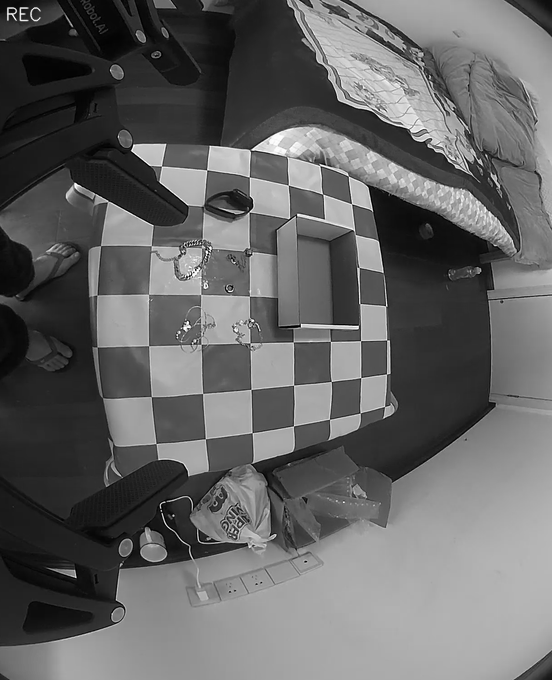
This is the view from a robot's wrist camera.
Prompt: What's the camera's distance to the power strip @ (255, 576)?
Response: 65.7 centimeters

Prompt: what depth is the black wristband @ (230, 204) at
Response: 43.3 centimeters

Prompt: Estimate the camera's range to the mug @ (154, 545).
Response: 65.0 centimeters

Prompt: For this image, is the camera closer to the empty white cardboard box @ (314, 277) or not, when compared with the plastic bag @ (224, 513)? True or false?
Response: true

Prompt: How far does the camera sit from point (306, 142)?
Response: 49.3 centimeters

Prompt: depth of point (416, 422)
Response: 135.4 centimeters

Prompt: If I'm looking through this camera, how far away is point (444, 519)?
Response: 77.9 centimeters

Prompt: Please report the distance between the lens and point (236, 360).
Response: 44.1 centimeters

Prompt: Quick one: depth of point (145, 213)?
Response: 9.2 centimeters

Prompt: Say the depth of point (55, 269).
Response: 60.4 centimeters

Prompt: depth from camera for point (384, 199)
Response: 123.3 centimeters

